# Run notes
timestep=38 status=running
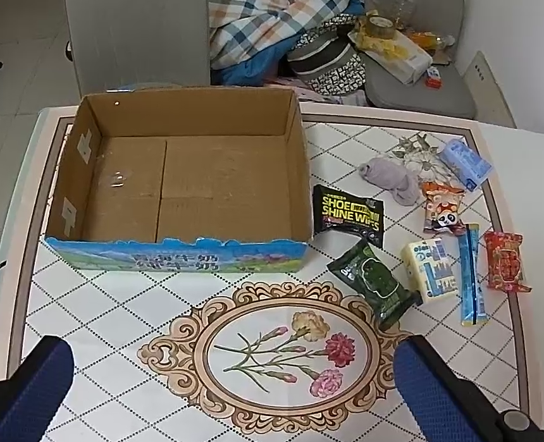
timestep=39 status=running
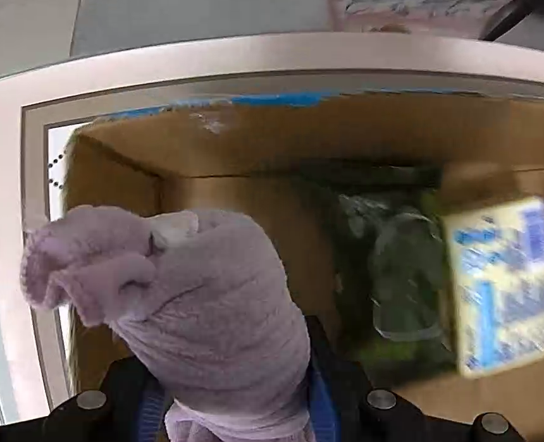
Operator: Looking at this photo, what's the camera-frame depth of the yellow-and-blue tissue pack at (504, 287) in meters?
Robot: The distance from the camera to the yellow-and-blue tissue pack at (504, 287) comes out to 0.172 m.
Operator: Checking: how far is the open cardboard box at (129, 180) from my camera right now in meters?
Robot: The distance from the camera to the open cardboard box at (129, 180) is 0.162 m.
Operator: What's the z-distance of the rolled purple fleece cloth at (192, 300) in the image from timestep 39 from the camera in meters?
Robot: Looking through the camera, the rolled purple fleece cloth at (192, 300) in the image from timestep 39 is about 0.079 m away.
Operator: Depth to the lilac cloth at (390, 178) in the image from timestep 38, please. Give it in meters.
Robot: The depth at the lilac cloth at (390, 178) in the image from timestep 38 is 0.597 m.
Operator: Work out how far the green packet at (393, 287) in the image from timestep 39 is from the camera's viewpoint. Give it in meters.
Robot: By my estimate, the green packet at (393, 287) in the image from timestep 39 is 0.171 m from the camera.
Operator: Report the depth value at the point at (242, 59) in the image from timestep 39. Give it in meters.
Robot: The distance from the camera to the point at (242, 59) in the image from timestep 39 comes out to 0.218 m.
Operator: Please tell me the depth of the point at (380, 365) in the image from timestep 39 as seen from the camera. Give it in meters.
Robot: Along the camera's viewing axis, the point at (380, 365) in the image from timestep 39 is 0.173 m out.
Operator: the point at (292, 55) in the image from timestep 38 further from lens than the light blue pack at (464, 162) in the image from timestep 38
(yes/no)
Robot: yes
